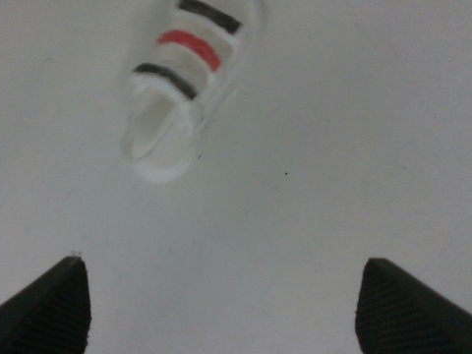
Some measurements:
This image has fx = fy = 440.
required vertical TCP shift to the shoe @ (176,88), wrist frame (cm; use signs: + is down) = -4
the shoe @ (176,88) L/R of the fingertips = left
axial distance tip to the shoe @ (176,88) (cm) = 13
